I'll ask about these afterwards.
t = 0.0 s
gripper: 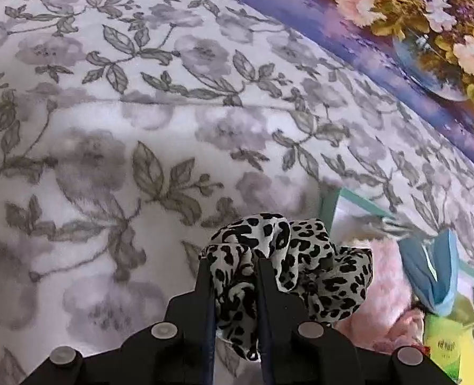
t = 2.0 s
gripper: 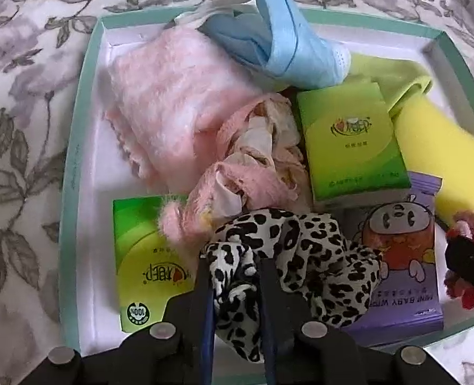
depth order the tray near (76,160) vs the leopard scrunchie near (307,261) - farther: the tray
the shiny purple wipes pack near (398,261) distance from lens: 15.3 centimeters
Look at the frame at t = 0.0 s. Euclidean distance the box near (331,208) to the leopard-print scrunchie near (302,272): 16.4 centimeters
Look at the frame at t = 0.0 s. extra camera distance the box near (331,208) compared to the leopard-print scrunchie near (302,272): 15.2 centimeters
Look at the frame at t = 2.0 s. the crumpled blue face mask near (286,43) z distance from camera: 14.1 centimeters
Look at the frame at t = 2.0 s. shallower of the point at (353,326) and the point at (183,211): the point at (183,211)
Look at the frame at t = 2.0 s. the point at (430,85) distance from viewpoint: 18.8 centimeters
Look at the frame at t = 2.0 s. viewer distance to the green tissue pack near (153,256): 14.3 centimeters
